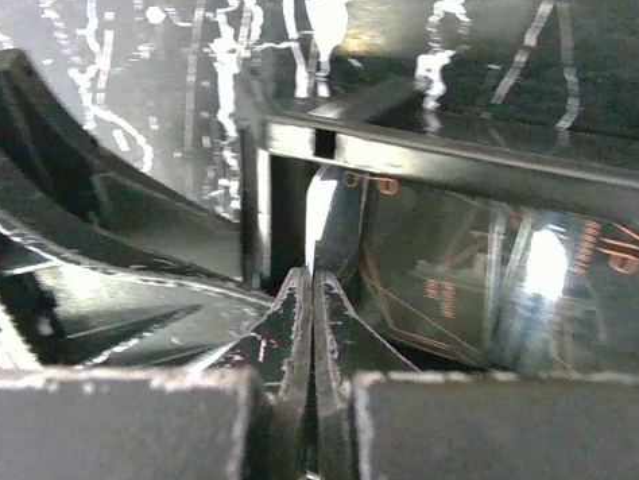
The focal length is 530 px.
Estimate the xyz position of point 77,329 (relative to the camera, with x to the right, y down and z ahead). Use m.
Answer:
(-0.076, 0.028, 0.167)

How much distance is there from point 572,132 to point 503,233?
0.039 meters

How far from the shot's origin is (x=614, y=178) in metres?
0.101

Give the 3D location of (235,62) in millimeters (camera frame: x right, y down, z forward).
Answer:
(-34, -72, 211)

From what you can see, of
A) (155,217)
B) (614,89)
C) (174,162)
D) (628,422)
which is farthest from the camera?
(174,162)

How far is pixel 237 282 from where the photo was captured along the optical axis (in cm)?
18.2

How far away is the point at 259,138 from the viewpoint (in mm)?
128

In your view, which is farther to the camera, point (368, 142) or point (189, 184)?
point (189, 184)

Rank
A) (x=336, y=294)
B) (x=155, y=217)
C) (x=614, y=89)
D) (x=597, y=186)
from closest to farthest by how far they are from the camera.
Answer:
(x=597, y=186) < (x=336, y=294) < (x=614, y=89) < (x=155, y=217)

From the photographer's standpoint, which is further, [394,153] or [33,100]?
[33,100]

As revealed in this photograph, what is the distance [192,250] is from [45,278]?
0.204 ft

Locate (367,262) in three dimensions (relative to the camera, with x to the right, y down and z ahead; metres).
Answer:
(0.019, 0.009, 0.208)

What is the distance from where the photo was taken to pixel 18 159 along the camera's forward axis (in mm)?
173

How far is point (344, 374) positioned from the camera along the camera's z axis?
3.12 inches

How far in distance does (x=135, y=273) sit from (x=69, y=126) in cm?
6.3

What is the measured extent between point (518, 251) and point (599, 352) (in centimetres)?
4.3

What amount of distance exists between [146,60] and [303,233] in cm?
11.8

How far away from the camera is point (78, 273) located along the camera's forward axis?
0.499 ft

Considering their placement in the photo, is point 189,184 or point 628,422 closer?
point 628,422

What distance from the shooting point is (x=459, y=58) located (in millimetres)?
174

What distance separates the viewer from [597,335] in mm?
176

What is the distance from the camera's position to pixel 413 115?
0.159m

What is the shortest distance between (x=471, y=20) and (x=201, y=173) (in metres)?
0.133
